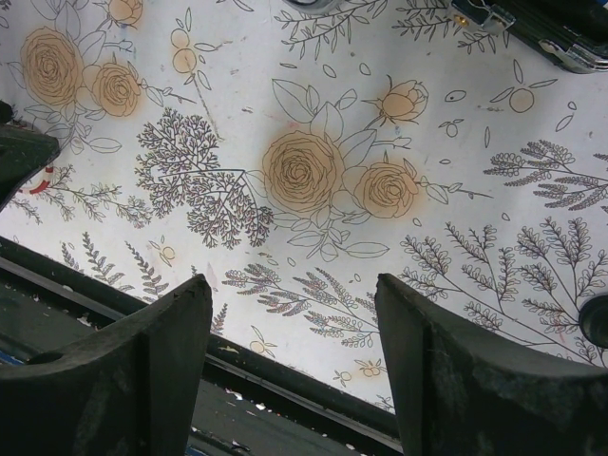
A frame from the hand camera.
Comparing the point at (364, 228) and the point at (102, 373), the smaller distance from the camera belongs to the point at (102, 373).
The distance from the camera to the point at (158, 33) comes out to 19.7 centimetres.
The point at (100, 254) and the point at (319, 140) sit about 15.0 centimetres from each other.
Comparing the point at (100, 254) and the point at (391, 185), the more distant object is the point at (100, 254).
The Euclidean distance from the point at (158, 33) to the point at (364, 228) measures 13.7 centimetres.
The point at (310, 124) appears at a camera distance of 19.1 centimetres.
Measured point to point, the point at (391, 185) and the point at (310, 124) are 4.7 centimetres apart.
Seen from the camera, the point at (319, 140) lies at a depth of 19.2 centimetres.
